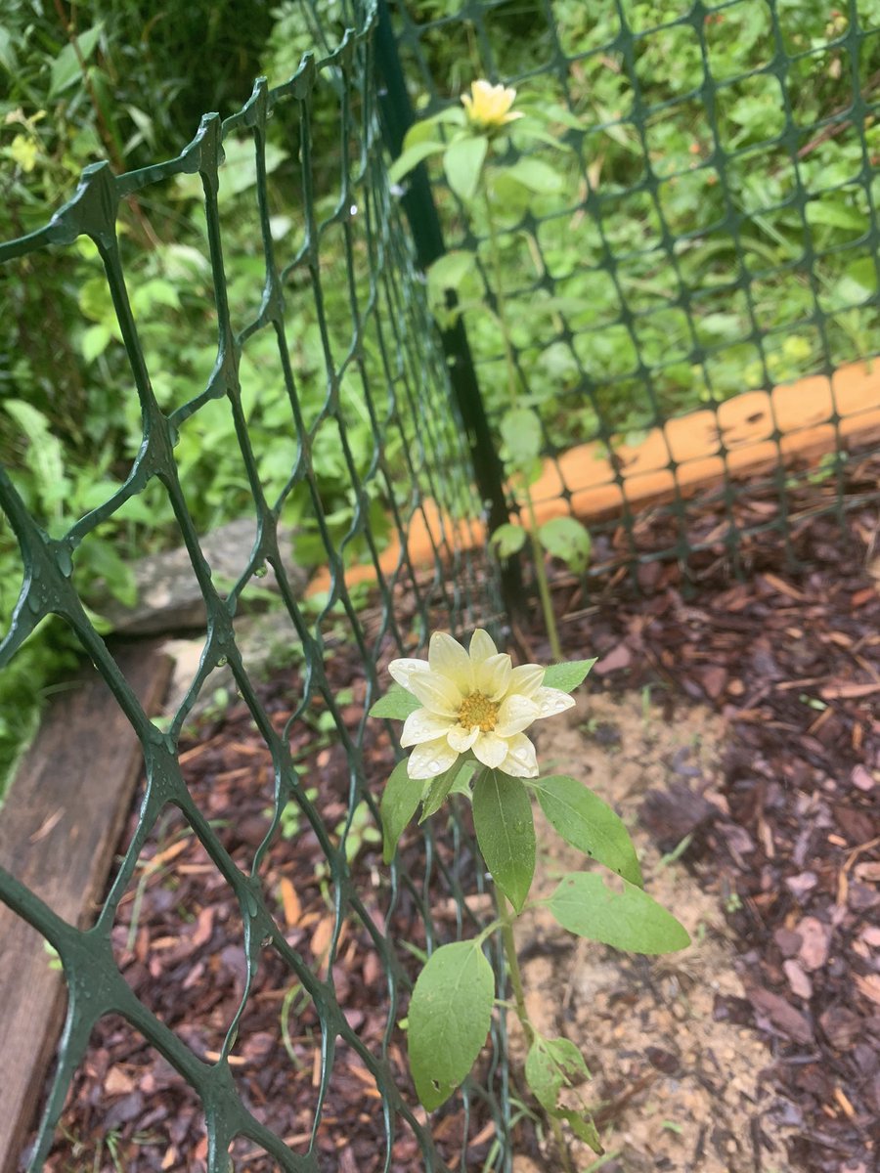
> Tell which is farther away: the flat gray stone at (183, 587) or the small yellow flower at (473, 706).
Of the flat gray stone at (183, 587) and the small yellow flower at (473, 706), the more remote from the camera is the flat gray stone.
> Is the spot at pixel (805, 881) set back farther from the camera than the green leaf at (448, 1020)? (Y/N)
Y
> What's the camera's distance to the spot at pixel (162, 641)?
The spot at pixel (162, 641) appears at a camera distance of 128.2 centimetres.
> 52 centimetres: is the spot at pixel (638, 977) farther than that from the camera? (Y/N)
Y
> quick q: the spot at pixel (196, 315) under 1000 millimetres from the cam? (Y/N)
N
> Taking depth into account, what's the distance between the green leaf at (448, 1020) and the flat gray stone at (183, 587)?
The real-world distance between the green leaf at (448, 1020) and the flat gray stone at (183, 587) is approximately 77.4 centimetres.
